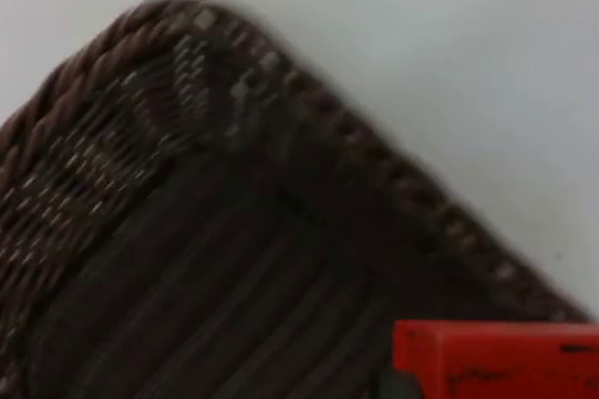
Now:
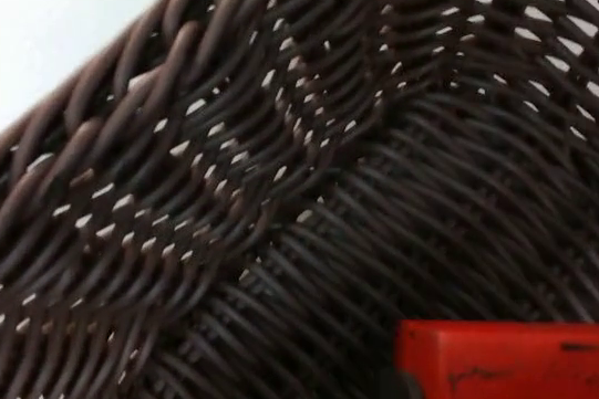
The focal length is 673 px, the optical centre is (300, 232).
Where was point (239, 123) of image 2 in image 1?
[59, 185]
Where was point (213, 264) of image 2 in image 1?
[60, 263]
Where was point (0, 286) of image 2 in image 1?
out of view
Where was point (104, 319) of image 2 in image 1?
out of view
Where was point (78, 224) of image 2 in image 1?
out of view
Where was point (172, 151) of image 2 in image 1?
[19, 206]
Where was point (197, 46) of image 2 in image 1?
[21, 156]
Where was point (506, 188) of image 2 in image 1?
[236, 205]
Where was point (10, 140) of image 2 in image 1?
out of view
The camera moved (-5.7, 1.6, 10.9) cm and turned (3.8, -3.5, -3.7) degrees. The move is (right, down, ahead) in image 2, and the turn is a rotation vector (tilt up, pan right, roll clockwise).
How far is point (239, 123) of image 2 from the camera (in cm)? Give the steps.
Same point in image 1: (59, 185)
Lens distortion: small
Without the rotation = (59, 185) rotated by (-3.8, 3.5, 3.7) degrees = (107, 216)
Shift in x = 107 - 239 = -132 px
Pixels from centre = 107 - 300 = -193 px
Depth = (focal length * move right - pixels from centre * move ahead) / shift = (673 * (-5.7) - (-193) * 10.9) / (-132) = (-3836.1 - (-2103.7)) / (-132) = -1732.4 / (-132) = 13.1 cm
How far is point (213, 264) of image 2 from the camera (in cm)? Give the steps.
Same point in image 1: (60, 263)
Lens distortion: small
Without the rotation = (60, 263) rotated by (-3.8, 3.5, 3.7) degrees = (102, 293)
Shift in x = 102 - 213 = -111 px
Pixels from centre = 102 - 300 = -198 px
Depth = (focal length * move right - pixels from centre * move ahead) / shift = (673 * (-5.7) - (-198) * 10.9) / (-111) = (-3836.1 - (-2158.2)) / (-111) = -1677.9 / (-111) = 15.1 cm
